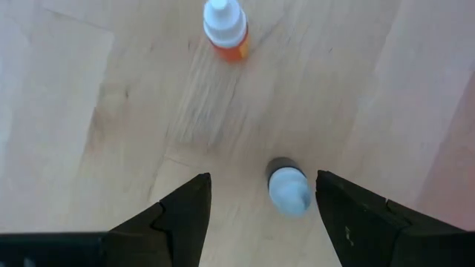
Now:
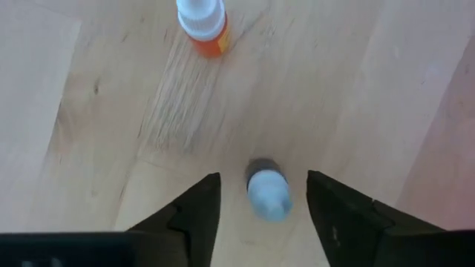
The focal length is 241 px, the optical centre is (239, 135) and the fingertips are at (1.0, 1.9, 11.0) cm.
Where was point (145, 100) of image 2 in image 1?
[170, 103]
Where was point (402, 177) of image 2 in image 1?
[421, 176]
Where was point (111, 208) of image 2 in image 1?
[141, 203]
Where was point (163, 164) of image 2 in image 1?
[188, 162]
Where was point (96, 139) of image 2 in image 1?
[126, 140]
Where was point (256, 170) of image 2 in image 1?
[277, 168]
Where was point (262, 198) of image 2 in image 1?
[282, 194]
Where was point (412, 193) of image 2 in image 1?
[431, 190]
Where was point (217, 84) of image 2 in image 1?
[238, 87]
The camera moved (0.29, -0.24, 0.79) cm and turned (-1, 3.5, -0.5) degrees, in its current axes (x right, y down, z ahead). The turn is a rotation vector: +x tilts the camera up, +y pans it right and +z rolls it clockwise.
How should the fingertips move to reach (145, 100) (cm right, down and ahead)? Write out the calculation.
Same point in image 1: (170, 103)
Lens distortion: small
Corrected for the turn = (170, 103) rotated by (1, -3.5, 0.5) degrees = (154, 97)
Disparity in x = 154 - 145 = 9 px, too small to triangulate
Depth by eye ≈ 12.6 cm
Right of the camera = (x - centre x) · depth / focal length = (145 - 239) · 12.6 / 241 = -4.9 cm
Down from the camera = (y - centre y) · depth / focal length = (100 - 135) · 12.6 / 241 = -1.8 cm
From the fingertips = (right, down, depth) - fingertips = (-4.9, -1.8, 12.6) - (1.0, 1.9, 11.0) = (-5.9, -3.7, 1.6) cm
Would the fingertips close on that exact spot? no
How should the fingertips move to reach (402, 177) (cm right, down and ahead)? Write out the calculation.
Same point in image 1: (421, 176)
Lens distortion: small
Corrected for the turn = (421, 176) rotated by (1, -3.5, 0.5) degrees = (398, 171)
Disparity in y = 171 - 177 = -6 px, too small to triangulate
Depth by eye ≈ 12.9 cm
Right of the camera = (x - centre x) · depth / focal length = (402 - 239) · 12.9 / 241 = 8.7 cm
Down from the camera = (y - centre y) · depth / focal length = (177 - 135) · 12.9 / 241 = 2.2 cm
From the fingertips = (right, down, depth) - fingertips = (8.7, 2.2, 12.9) - (1.0, 1.9, 11.0) = (7.7, 0.3, 1.9) cm
Would the fingertips close on that exact spot? no
